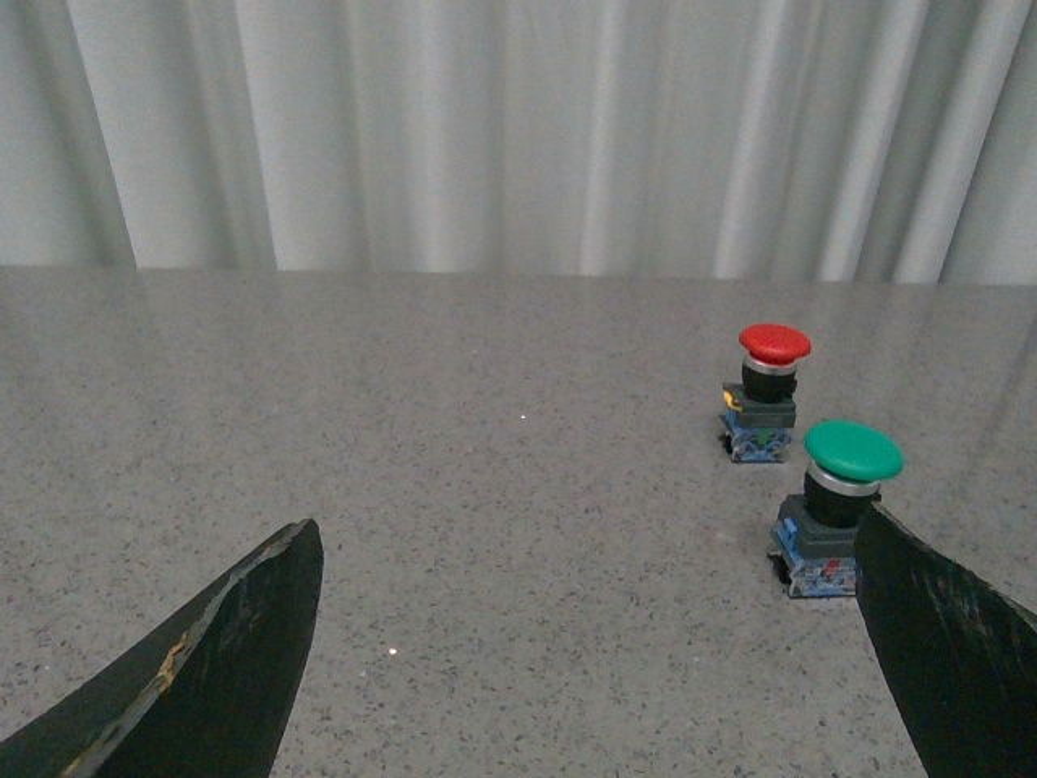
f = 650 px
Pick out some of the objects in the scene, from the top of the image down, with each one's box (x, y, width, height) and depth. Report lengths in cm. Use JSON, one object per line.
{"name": "red push button", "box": [739, 323, 73, 43], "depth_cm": 35.5}
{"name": "green push button", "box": [804, 420, 100, 63], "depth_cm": 26.8}

